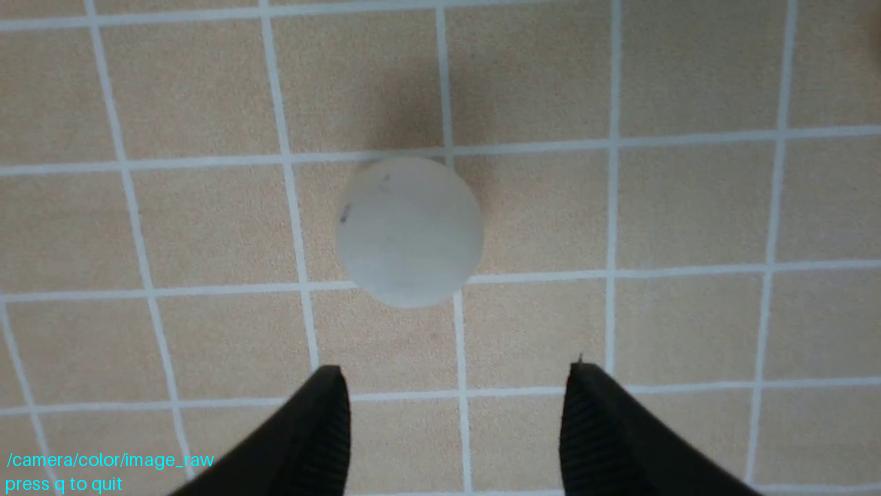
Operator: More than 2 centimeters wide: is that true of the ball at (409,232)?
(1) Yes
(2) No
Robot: 1
